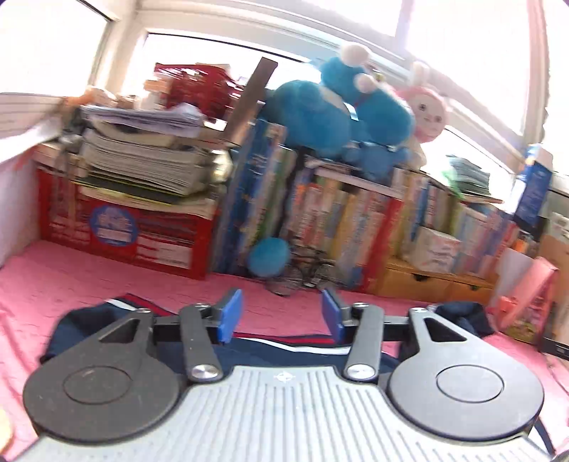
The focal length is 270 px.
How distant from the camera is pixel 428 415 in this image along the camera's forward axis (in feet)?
0.131

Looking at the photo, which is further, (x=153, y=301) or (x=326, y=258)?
(x=326, y=258)

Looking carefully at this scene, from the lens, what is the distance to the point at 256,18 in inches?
18.96

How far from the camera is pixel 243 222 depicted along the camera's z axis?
0.454 m

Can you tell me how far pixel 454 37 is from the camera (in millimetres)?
538

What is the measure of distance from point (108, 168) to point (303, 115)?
12.83 inches

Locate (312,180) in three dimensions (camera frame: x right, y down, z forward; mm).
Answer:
(53, -92, 486)

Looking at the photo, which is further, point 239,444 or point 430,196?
point 430,196

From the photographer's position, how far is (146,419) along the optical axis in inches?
1.57

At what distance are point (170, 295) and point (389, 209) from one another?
0.444m

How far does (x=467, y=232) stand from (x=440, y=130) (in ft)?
0.918

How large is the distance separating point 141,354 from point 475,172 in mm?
818

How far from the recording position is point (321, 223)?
524 millimetres

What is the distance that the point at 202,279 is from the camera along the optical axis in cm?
44.9

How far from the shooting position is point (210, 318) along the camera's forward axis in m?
0.102

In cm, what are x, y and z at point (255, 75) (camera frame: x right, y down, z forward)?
(-4.6, -24.6, 37.0)

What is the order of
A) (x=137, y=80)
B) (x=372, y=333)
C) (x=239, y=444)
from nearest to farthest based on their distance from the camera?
(x=239, y=444) < (x=372, y=333) < (x=137, y=80)

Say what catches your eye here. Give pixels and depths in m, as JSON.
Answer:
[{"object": "red box", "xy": [125, 235], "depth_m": 0.404}]
